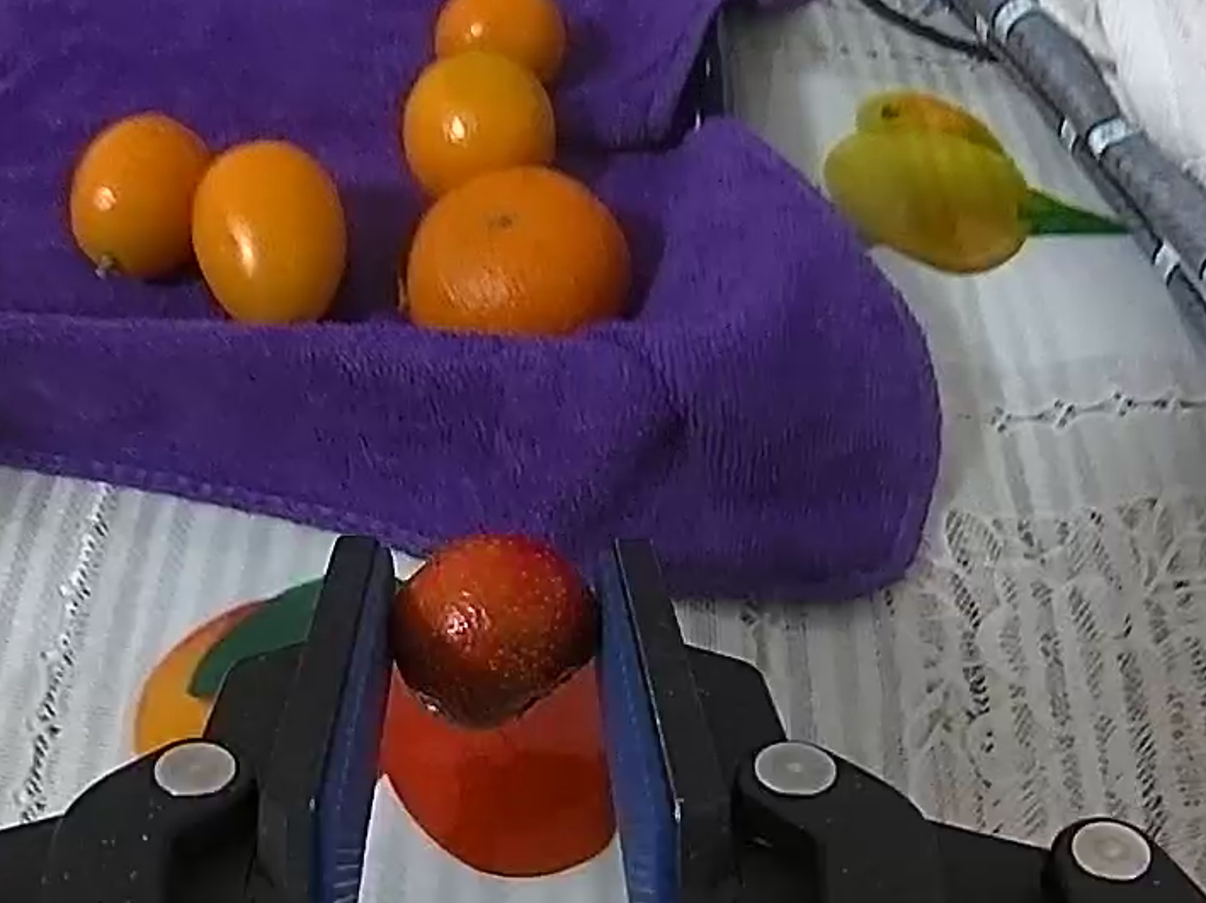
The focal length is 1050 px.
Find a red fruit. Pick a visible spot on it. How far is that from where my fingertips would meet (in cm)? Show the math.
Where the fingertips would meet: pixel (501, 592), depth ≈ 12.9 cm
Red fruit: pixel (495, 616), depth ≈ 10.4 cm
Forward = object depth - fingertip depth = 10.4 - 12.9 = -2.5 cm
Right of the fingertips ≈ -0.1 cm
Down from the fingertips ≈ -0.4 cm
Distance = sqrt(forward^2 + right^2 + down^2) = sqrt((-2.5)^2 + (-0.1)^2 + (-0.4)^2) = 2.5 cm
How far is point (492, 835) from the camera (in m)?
0.15
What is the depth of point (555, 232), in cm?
18.4
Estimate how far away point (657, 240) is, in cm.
20.2
